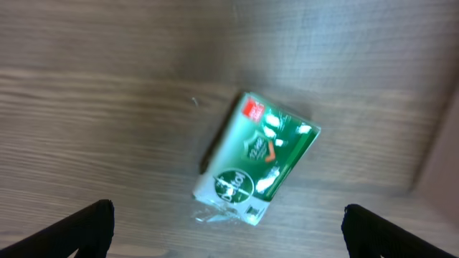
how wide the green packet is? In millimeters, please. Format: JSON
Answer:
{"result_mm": 52}
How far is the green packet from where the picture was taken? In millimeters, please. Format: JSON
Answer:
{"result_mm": 151}
